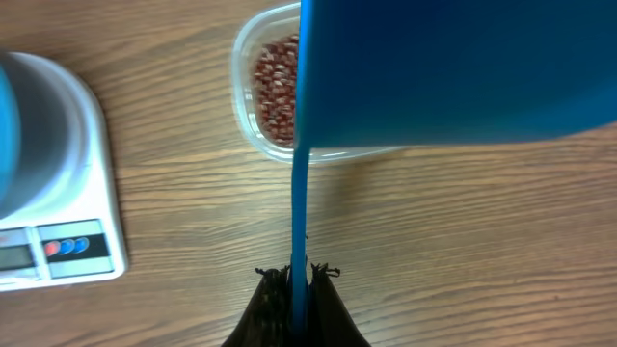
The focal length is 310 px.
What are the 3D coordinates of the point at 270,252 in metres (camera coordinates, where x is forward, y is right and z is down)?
(0.311, -0.035, 0.080)

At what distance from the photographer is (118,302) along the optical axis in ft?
1.044

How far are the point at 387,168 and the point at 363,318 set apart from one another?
0.501ft

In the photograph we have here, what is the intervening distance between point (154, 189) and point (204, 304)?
0.126 meters

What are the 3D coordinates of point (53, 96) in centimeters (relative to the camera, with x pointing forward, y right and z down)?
(25.5, -20.8, -6.2)

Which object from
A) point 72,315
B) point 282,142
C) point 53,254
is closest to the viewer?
point 282,142

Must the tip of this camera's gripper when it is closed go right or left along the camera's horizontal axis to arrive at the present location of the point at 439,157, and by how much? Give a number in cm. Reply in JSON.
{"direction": "right", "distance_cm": 12.9}

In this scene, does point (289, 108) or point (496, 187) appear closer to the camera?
point (289, 108)

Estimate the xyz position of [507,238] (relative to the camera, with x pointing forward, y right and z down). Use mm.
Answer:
(305, 199, 66)

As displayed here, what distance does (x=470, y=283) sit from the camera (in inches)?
12.15

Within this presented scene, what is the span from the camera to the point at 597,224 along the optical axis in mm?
302

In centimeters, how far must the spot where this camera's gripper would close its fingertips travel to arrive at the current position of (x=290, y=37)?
21.3

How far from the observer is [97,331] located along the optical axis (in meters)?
0.320

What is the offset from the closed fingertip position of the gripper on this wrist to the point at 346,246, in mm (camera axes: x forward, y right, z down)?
(215, 40, 39)

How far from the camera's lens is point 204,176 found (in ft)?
1.013

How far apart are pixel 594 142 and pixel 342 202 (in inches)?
9.81

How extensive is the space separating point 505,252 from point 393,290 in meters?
0.116

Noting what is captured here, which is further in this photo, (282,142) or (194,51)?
(194,51)

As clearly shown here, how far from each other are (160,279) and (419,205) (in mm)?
270

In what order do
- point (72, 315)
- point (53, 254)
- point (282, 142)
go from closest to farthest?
point (282, 142) → point (53, 254) → point (72, 315)

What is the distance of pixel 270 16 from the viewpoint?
22.8 centimetres

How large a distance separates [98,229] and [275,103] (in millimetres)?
207

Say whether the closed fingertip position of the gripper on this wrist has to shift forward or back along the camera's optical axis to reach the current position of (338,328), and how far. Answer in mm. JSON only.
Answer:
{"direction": "back", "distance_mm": 35}

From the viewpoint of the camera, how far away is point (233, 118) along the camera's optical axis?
305mm

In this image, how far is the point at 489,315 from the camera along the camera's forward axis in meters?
0.310

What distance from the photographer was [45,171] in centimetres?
24.6

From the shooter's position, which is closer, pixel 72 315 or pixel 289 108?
pixel 289 108
